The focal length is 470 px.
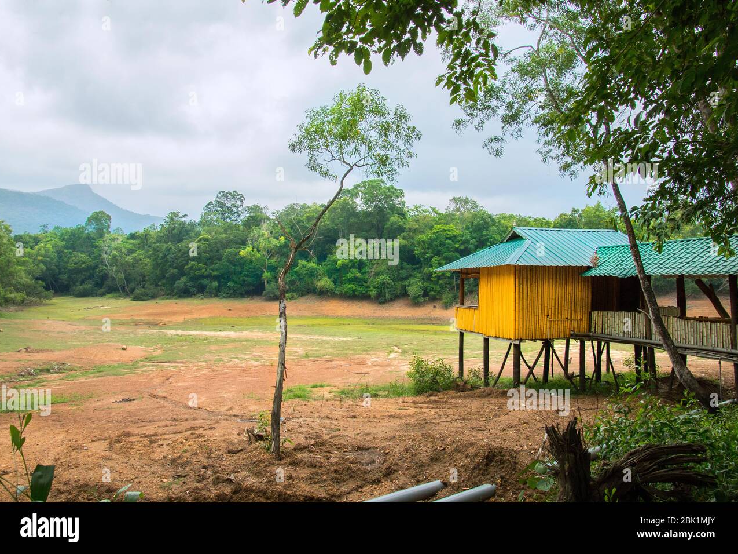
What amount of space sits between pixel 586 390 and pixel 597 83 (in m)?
13.3

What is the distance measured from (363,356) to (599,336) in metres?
13.5

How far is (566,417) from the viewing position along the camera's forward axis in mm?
10944

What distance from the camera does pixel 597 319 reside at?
1576 centimetres

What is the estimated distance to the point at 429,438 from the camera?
878cm

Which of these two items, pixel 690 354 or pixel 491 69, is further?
pixel 690 354

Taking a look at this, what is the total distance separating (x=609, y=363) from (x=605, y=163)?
1391 cm

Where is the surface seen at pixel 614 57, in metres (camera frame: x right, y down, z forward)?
(2.49, -2.22, 4.76)

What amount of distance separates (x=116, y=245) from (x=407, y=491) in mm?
79525

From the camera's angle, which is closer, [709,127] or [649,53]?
[649,53]

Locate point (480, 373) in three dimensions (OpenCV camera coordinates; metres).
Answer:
(4.68, 4.06, 19.80)

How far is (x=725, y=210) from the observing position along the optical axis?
6084mm

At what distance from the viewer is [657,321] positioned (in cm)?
1146

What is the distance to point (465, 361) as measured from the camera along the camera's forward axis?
24828 mm

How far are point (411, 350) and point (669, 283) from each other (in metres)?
31.0

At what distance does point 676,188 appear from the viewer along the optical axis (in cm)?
569

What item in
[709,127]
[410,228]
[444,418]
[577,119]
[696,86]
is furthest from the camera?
[410,228]

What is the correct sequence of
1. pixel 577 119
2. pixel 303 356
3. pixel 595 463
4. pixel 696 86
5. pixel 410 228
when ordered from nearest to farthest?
pixel 696 86
pixel 595 463
pixel 577 119
pixel 303 356
pixel 410 228

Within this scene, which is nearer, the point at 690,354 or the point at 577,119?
the point at 577,119

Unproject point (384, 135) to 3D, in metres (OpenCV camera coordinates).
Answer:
(0.35, -3.11, 10.36)

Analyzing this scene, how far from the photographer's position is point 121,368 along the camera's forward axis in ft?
69.3

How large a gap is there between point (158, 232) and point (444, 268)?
6479cm

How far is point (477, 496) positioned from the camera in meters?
4.33
